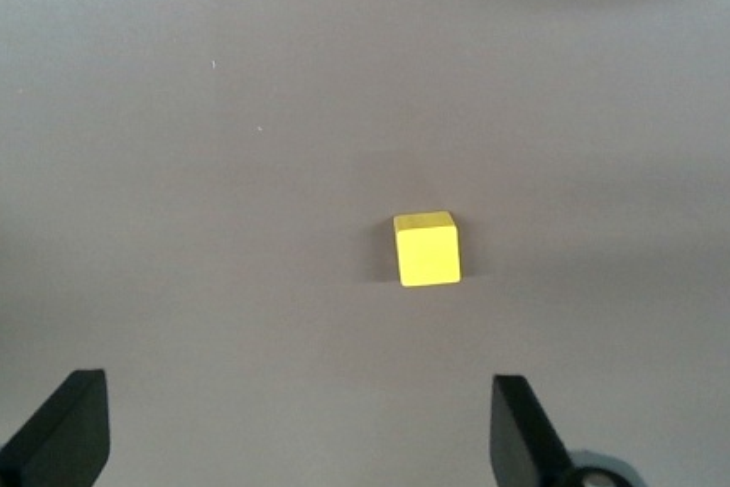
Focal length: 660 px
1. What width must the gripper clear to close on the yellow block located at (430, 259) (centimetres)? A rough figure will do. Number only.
5
